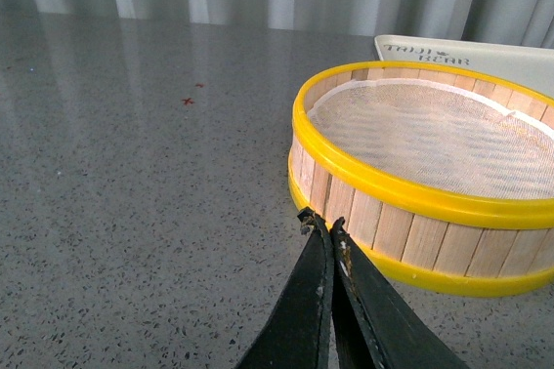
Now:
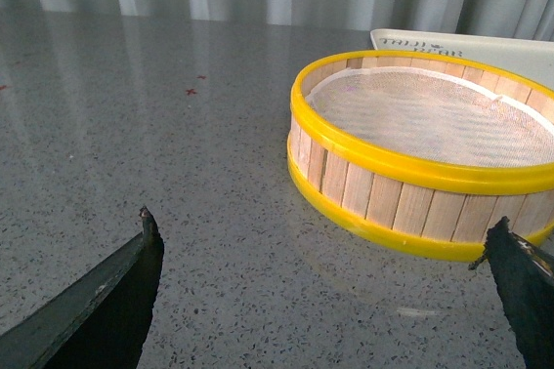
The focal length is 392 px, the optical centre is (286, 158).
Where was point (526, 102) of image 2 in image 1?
[541, 119]
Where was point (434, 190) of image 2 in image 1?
[448, 223]
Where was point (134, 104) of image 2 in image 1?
[128, 115]
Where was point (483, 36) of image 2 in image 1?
[491, 43]
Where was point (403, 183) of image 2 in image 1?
[414, 214]
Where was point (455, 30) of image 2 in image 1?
[462, 36]
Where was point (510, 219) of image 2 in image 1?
[530, 253]
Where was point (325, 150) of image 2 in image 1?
[330, 174]
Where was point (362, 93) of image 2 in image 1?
[368, 106]
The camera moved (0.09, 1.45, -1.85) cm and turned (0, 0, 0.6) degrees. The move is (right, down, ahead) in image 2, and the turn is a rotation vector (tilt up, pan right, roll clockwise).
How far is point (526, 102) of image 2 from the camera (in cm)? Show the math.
Match in image 1: (541, 119)
Lens distortion: small
With the camera's turn undone = (541, 119) rotated by (0, 0, -0.6) degrees = (541, 116)
Disparity in x = 541 - 526 = 15 px
Pixels from centre = 541 - 286 = 255 px
Depth = (focal length * move right - pixels from centre * move ahead) / disparity = (392 * 0.09 - 255 * (-1.85)) / 15 = (35.28 - (-471.75)) / 15 = 507.03 / 15 = 33.8 cm
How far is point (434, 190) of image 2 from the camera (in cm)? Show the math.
Match in image 1: (448, 223)
Lens distortion: small
With the camera's turn undone = (448, 223) rotated by (0, 0, -0.6) degrees = (449, 221)
Disparity in y = 221 - 190 = 31 px
Pixels from centre = 221 - 158 = 63 px
Depth = (focal length * move down - pixels from centre * move ahead) / disparity = (392 * 1.45 - 63 * (-1.85)) / 31 = (568.4 - (-116.55)) / 31 = 684.95 / 31 = 22.1 cm
